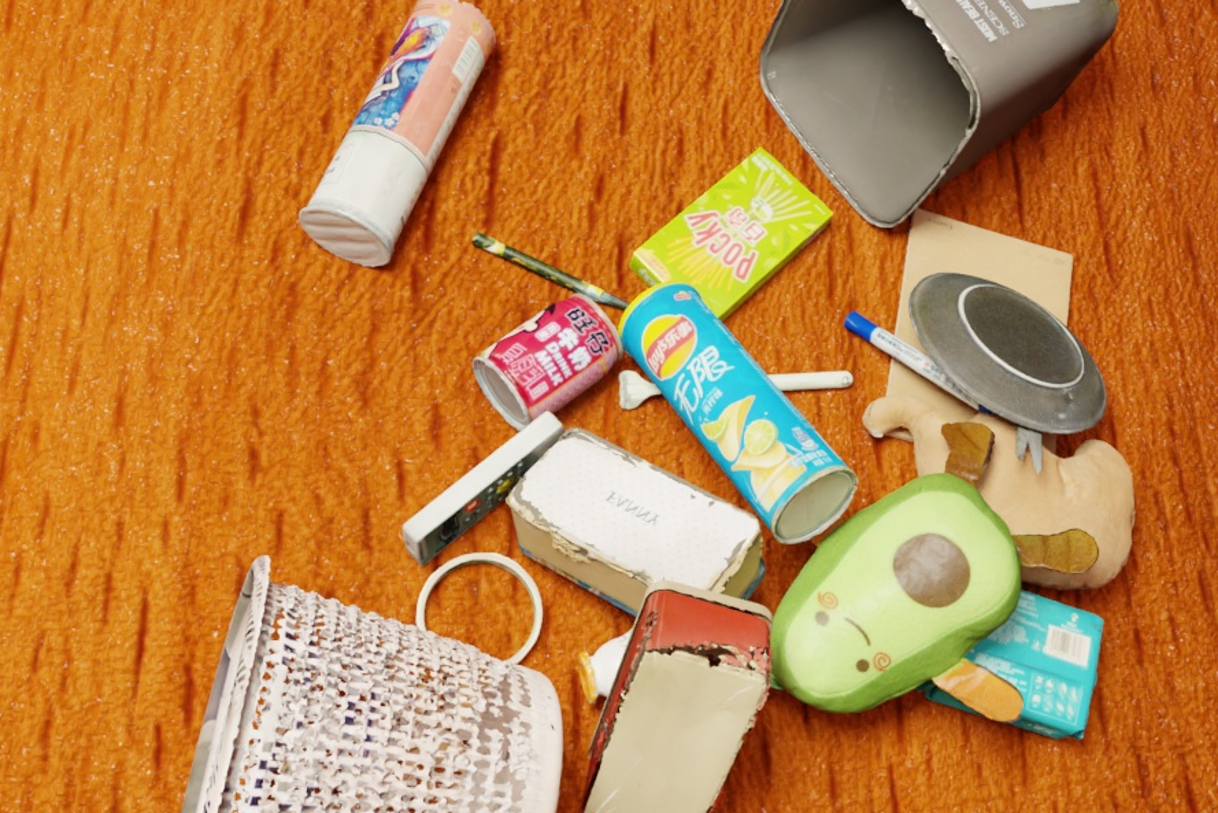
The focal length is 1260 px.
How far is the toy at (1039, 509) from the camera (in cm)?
96.5
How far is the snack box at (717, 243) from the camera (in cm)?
102.0
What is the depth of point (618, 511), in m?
0.831
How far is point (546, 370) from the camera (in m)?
0.891
